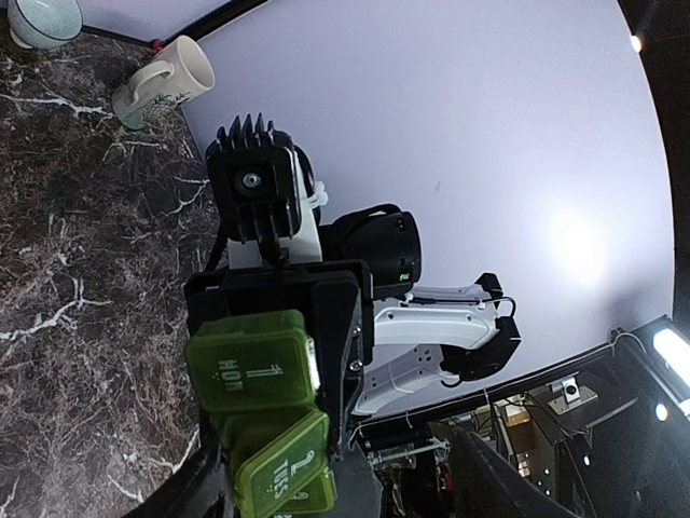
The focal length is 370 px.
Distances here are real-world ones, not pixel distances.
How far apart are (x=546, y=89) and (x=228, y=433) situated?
2.530 ft

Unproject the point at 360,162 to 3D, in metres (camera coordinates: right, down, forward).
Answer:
(0.048, -0.189, 0.700)

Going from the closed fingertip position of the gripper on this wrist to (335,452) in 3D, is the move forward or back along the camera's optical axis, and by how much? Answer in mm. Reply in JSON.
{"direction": "forward", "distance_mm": 34}

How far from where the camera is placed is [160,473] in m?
0.330

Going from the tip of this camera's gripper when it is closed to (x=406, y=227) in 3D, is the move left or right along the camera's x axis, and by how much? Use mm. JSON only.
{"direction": "right", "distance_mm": 50}

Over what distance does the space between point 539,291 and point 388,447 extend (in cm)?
55.9

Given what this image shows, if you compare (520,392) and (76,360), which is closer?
(76,360)

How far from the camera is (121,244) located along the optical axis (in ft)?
1.326

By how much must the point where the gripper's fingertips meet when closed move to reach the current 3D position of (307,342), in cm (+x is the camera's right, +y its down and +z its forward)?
(-1.1, -2.9, 1.9)

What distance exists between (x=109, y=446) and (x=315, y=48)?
0.722 meters

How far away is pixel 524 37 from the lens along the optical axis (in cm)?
57.2

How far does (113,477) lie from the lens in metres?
0.273

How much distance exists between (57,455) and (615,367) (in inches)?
41.41

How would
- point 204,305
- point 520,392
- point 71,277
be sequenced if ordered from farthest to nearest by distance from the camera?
point 520,392, point 71,277, point 204,305

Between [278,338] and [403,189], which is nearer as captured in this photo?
[278,338]

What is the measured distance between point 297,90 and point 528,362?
790 millimetres

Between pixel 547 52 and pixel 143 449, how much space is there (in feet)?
2.994

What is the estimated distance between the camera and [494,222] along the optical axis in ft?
2.276

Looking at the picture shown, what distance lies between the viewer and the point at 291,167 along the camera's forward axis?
14.3cm

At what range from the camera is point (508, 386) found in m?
0.789

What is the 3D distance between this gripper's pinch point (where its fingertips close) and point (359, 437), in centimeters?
90.7

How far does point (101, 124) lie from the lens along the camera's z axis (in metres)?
0.414

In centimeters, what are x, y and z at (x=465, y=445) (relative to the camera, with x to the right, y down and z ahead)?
(3.2, 4.6, 8.0)

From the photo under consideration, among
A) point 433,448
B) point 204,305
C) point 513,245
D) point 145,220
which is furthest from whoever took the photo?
point 433,448

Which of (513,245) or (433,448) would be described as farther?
(433,448)

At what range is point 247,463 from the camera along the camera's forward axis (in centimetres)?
8.5

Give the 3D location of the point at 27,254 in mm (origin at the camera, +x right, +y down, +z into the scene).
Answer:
(-296, -6, 270)
